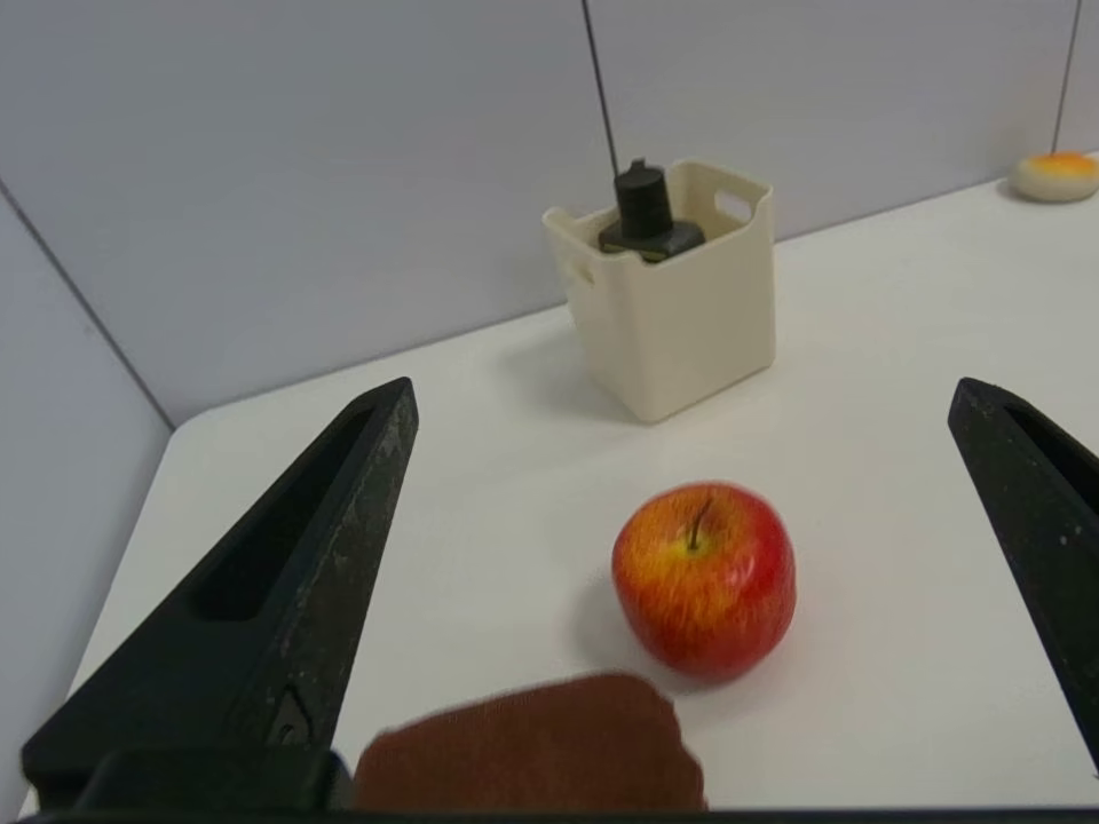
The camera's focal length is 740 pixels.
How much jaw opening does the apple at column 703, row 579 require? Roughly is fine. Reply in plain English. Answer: Just about 3 in.
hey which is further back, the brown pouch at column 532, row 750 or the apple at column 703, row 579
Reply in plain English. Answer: The apple is the more distant one.
